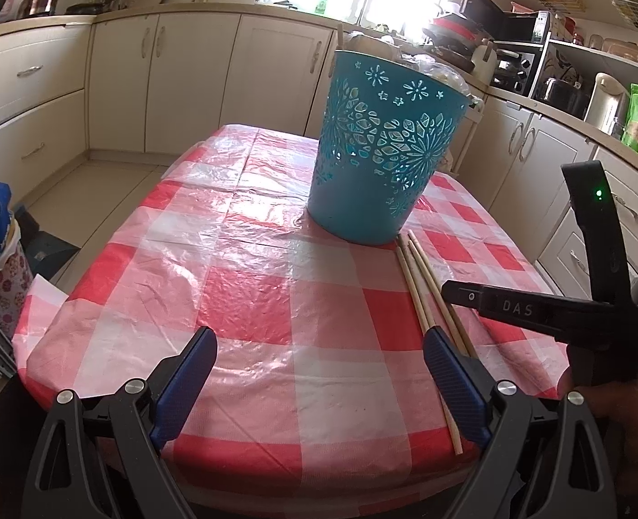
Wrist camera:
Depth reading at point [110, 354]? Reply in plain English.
10.4 cm from the camera.
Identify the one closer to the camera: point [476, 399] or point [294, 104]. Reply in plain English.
Closer: point [476, 399]
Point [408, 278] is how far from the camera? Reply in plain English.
The depth is 22.6 cm.
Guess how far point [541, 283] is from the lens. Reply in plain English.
The camera is 29.8 cm from point [541, 283].
